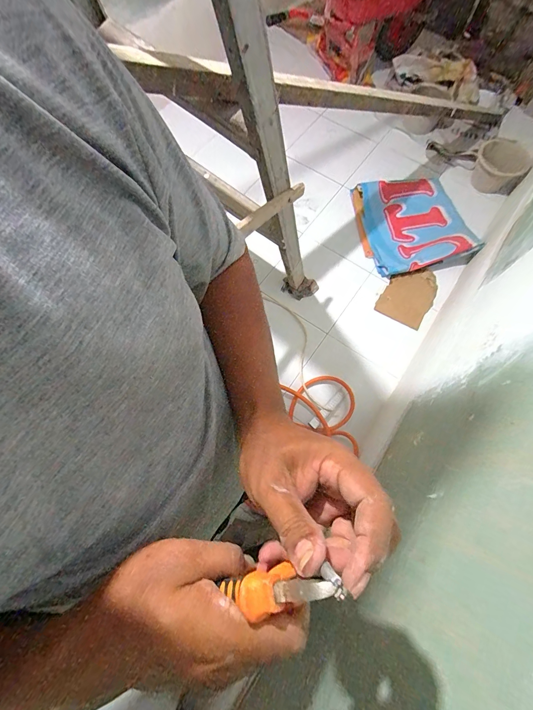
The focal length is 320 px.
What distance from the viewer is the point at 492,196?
1.715 m

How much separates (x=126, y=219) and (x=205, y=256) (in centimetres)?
11.4

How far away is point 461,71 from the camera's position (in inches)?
66.43

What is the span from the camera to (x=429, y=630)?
14.37 inches

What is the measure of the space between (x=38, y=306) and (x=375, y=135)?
2303 millimetres

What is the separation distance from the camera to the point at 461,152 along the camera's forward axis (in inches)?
69.54

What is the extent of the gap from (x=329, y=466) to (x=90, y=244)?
196 millimetres

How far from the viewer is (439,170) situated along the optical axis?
1845mm

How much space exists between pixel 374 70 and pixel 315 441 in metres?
2.710

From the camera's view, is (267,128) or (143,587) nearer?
(143,587)

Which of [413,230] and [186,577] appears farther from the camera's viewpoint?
[413,230]

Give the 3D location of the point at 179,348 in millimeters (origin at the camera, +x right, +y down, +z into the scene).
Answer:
(-60, -4, 221)

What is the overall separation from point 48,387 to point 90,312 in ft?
0.145

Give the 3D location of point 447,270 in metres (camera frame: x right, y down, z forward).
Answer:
(0.874, -0.409, 1.558)

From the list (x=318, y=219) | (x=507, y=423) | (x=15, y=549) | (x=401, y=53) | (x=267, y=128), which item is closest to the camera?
(x=15, y=549)

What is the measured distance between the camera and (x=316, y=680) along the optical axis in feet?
1.668

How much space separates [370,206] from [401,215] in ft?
0.557

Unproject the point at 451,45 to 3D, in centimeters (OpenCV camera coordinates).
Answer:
(111.8, -187.8, 194.9)

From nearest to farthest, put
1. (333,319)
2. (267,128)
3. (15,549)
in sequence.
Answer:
(15,549) → (267,128) → (333,319)

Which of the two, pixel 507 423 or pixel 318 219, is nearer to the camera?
pixel 507 423

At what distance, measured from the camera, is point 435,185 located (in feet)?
5.514

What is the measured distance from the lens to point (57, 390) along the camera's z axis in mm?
171

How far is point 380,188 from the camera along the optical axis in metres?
1.620
